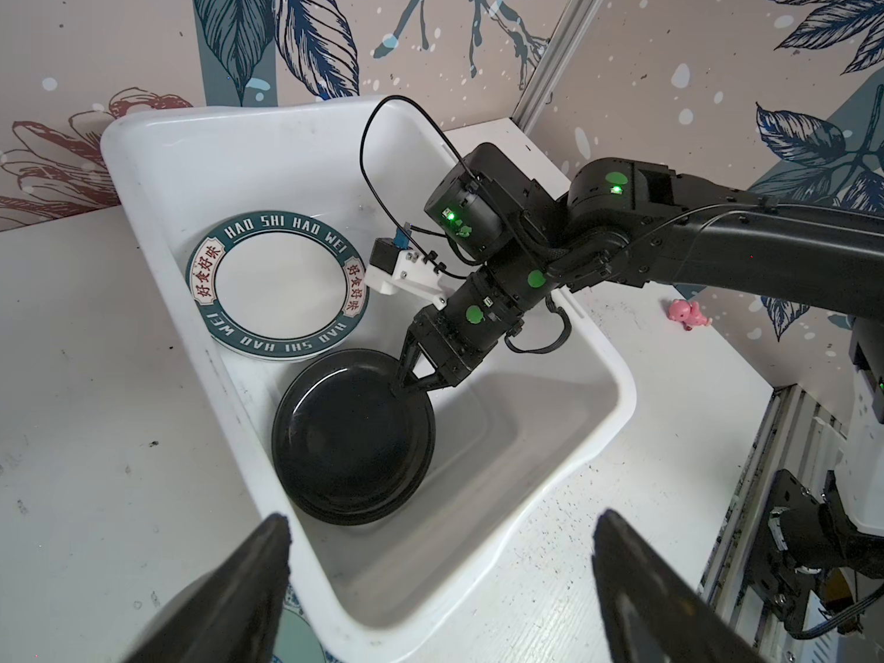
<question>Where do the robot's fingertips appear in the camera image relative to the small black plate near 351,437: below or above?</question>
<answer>below</answer>
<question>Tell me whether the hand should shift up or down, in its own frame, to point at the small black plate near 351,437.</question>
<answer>down</answer>
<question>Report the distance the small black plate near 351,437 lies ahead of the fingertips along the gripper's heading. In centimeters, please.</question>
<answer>approximately 23 cm</answer>
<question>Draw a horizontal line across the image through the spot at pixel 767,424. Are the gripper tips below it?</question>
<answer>yes</answer>
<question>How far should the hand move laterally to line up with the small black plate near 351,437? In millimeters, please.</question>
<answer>left by 84 mm</answer>
